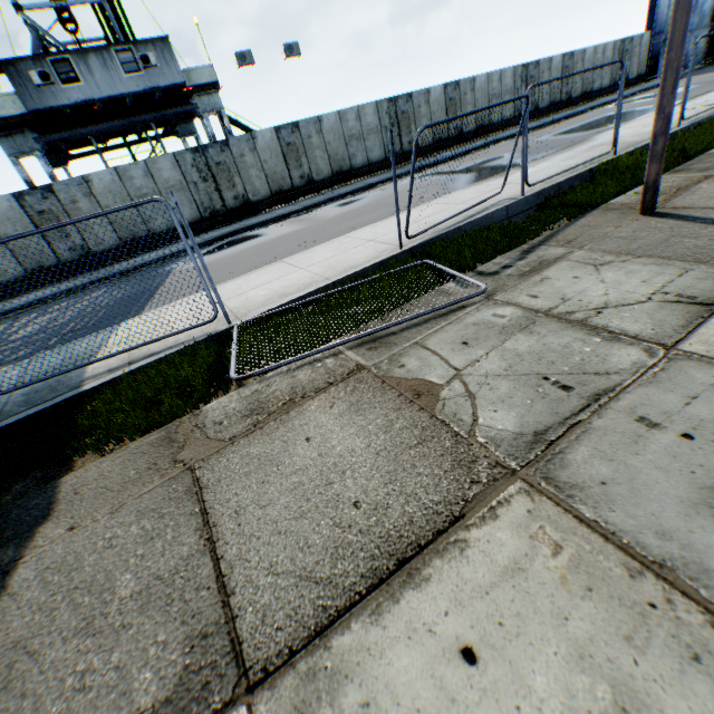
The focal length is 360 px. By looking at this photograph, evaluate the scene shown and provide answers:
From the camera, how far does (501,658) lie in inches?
66.4

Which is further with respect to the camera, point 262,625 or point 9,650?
point 9,650

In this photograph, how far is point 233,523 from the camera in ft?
8.83

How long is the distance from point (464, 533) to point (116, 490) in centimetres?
311

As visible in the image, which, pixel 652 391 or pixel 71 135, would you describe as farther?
pixel 71 135

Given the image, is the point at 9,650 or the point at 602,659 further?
the point at 9,650

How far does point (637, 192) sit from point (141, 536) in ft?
30.8

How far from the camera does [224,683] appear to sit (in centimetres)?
187

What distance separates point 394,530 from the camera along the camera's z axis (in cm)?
235

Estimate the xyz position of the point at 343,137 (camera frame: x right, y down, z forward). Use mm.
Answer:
(-750, -11792, 19203)

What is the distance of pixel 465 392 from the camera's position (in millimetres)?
3301

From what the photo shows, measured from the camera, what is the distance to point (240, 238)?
14625 mm

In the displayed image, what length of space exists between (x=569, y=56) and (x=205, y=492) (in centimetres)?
3540

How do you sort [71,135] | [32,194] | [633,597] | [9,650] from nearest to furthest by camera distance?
[633,597] → [9,650] → [32,194] → [71,135]

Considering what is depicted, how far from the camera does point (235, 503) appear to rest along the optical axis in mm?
2848

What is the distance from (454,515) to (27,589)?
317cm

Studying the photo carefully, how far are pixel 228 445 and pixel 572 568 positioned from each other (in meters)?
2.88

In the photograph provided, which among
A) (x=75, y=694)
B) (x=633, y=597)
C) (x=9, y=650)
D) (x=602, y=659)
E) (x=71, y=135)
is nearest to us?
(x=602, y=659)

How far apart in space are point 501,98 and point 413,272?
81.1ft

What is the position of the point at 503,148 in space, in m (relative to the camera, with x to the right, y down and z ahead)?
(7.51, -10.65, 18.28)

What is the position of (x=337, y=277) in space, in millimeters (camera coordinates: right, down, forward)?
(-379, -1547, 6926)

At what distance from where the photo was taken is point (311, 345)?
16.6ft

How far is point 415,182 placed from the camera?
15945 mm
